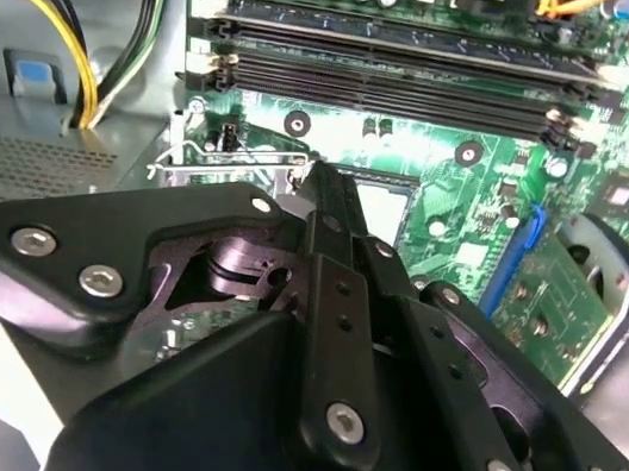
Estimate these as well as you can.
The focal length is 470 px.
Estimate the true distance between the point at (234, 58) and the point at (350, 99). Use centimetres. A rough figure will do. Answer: 5 cm.
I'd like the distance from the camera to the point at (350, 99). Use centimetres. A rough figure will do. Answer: 19 cm.
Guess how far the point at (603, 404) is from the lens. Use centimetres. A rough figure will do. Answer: 28 cm.
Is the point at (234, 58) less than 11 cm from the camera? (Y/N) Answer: N.
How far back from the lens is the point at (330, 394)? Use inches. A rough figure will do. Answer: 3 in.
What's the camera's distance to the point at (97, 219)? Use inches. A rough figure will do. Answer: 3 in.
